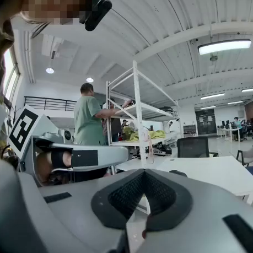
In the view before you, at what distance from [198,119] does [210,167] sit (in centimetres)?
559.5

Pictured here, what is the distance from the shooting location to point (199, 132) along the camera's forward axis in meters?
4.151

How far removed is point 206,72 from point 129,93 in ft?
9.146

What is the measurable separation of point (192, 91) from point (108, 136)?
169.77 inches

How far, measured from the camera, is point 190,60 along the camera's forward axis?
4.813 feet

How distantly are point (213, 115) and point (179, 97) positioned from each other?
2.734 metres

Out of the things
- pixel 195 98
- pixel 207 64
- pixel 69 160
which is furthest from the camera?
pixel 195 98

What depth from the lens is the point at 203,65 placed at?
1.466 meters

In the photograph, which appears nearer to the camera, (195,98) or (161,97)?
(161,97)

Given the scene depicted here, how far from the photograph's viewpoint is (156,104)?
214.1 centimetres

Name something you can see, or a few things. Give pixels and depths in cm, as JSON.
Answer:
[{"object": "green shirt", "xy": [89, 120], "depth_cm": 109.1}]

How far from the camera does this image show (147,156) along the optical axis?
5.097ft

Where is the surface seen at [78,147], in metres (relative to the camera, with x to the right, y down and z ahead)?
(-0.060, 0.026, 0.097)

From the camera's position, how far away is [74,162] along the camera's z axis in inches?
3.58

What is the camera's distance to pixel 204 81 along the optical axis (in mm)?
1915

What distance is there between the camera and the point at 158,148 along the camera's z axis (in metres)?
1.628

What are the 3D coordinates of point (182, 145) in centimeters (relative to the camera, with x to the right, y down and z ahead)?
(88.3, 31.5, 112.2)
